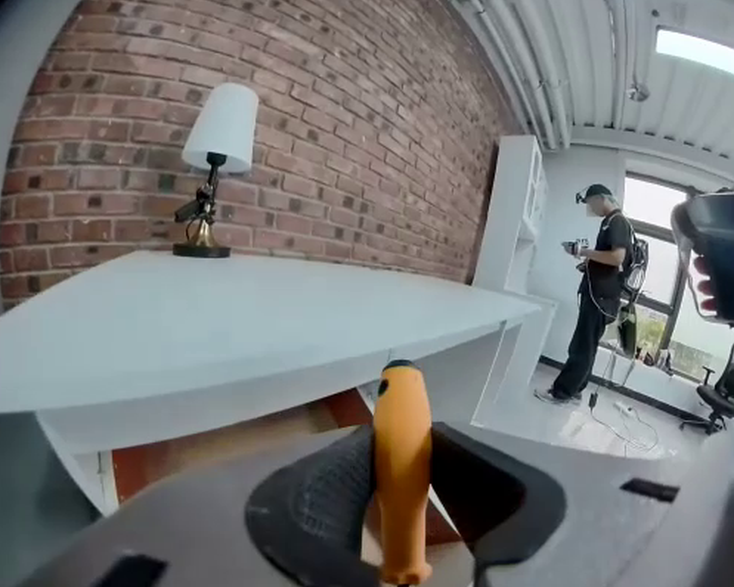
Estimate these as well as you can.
point [250, 280] observed depth (meters) = 0.32
depth to point [525, 393] (meters) = 1.29
point [600, 365] distance from lens (meters) = 1.64
point [576, 426] distance from lens (meters) = 0.98
sensor-to-point [430, 145] distance (meters) = 1.01
distance from point [412, 193] to point [600, 365] (meters) = 2.79
point [412, 193] depth estimate (meters) = 1.02
point [470, 404] depth (from camera) (meters) = 0.68
